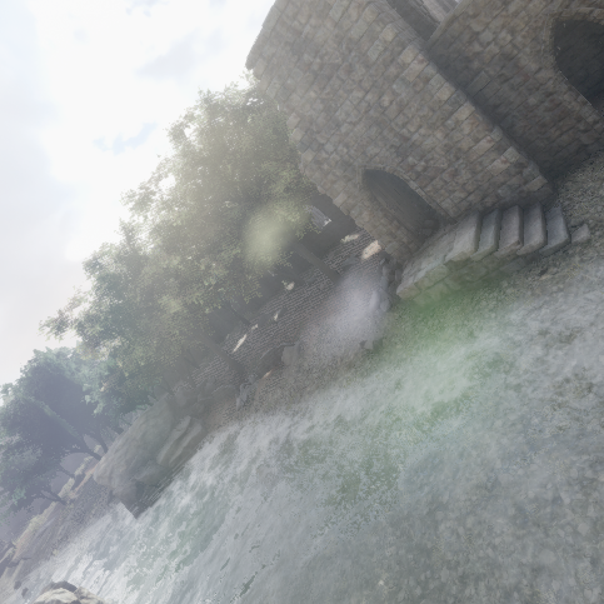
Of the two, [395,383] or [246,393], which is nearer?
[395,383]

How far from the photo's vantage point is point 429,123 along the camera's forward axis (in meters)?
12.7

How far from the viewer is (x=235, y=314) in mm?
38488

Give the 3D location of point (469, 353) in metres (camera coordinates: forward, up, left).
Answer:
(12.02, -1.46, -4.98)

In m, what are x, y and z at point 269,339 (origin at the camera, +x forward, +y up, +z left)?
(26.86, -2.35, 2.14)

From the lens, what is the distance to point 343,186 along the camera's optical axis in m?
15.5

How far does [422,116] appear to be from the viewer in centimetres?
1267

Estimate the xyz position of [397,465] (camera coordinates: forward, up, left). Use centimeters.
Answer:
(1186, -460, -272)

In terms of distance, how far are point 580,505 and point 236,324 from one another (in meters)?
40.9

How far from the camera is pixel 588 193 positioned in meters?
11.6

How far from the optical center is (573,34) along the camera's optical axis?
42.5 ft

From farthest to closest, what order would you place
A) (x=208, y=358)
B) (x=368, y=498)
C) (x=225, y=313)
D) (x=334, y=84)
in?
(x=225, y=313), (x=208, y=358), (x=334, y=84), (x=368, y=498)

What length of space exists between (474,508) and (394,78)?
1213 centimetres

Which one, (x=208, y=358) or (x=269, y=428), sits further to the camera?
(x=208, y=358)

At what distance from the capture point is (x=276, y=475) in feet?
55.4

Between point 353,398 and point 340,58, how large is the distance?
39.5ft

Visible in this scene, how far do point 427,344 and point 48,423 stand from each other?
118 feet

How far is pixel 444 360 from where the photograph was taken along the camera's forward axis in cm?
1279

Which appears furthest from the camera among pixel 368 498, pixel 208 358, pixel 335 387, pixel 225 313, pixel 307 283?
pixel 225 313

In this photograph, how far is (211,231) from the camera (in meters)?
20.2

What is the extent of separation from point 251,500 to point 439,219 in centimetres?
1389

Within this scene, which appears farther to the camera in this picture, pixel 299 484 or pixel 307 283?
pixel 307 283

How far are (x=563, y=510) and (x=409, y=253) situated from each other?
10359 mm
